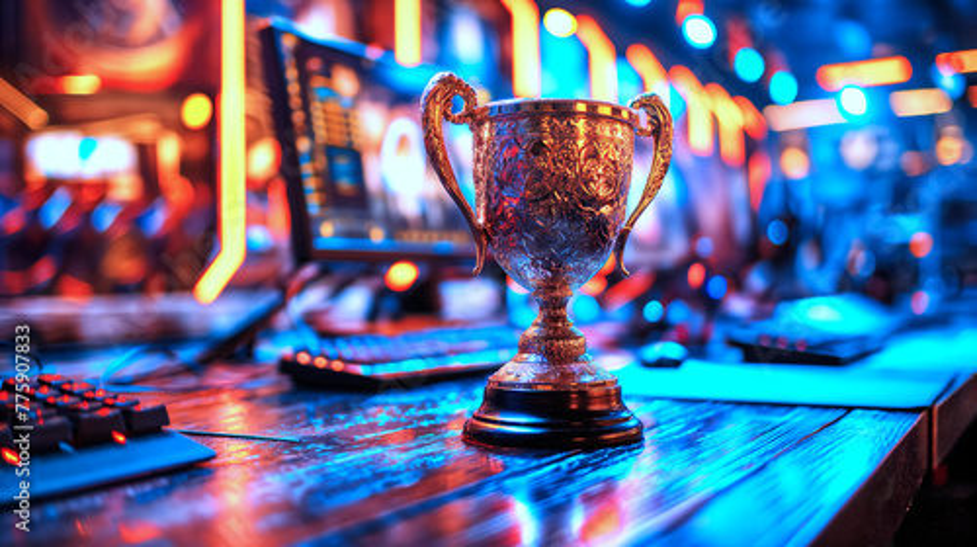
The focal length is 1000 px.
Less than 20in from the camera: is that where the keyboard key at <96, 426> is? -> No.
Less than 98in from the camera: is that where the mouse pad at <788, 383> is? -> Yes.
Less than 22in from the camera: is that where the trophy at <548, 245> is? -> No.
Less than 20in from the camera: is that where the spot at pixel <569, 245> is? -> No.
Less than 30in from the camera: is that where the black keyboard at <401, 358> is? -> No.
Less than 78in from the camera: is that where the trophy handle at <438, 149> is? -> Yes.
